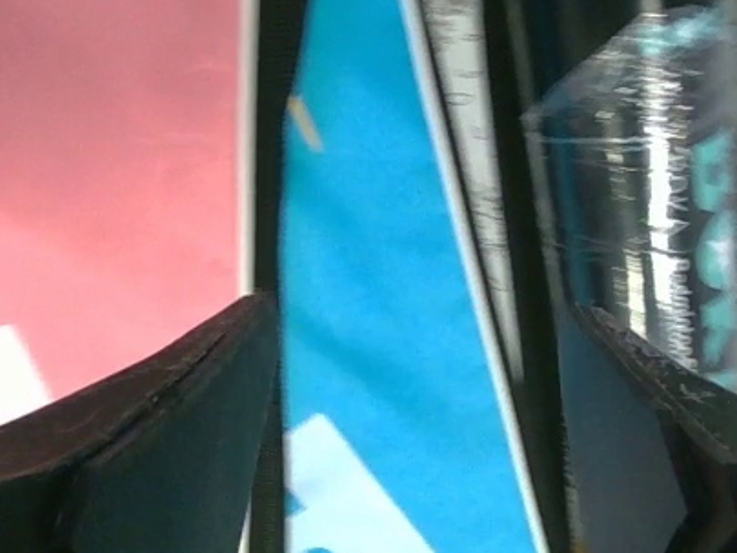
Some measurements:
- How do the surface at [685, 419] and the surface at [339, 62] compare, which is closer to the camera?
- the surface at [685, 419]
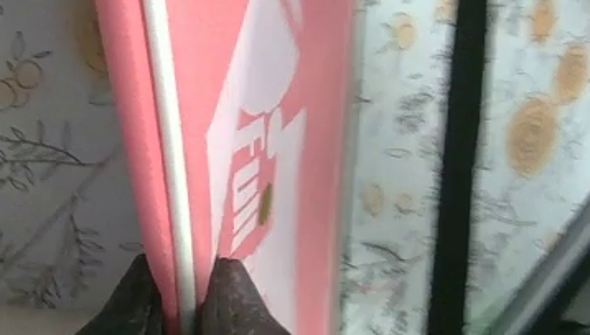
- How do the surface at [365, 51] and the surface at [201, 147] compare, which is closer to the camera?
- the surface at [201, 147]
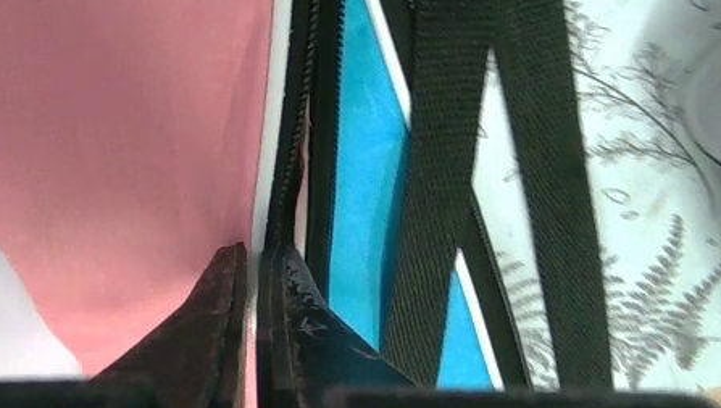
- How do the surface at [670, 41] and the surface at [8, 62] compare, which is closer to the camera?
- the surface at [8, 62]
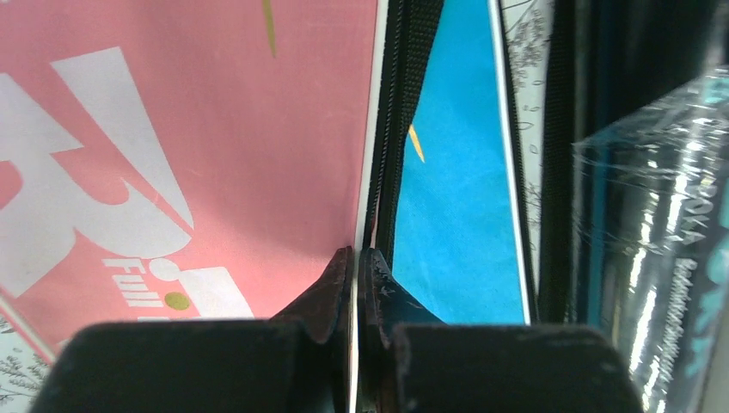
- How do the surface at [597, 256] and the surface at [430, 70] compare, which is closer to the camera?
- the surface at [430, 70]
